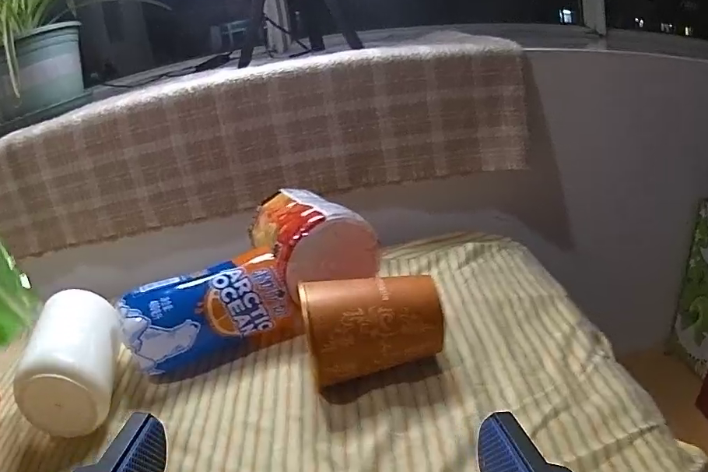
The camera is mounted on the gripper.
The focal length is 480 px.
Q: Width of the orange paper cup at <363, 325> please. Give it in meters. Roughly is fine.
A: 0.05 m
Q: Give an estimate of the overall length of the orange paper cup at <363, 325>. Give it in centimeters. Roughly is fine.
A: 8 cm
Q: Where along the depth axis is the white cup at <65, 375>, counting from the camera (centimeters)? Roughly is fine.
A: 27 cm
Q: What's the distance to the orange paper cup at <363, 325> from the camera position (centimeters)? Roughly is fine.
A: 27 cm
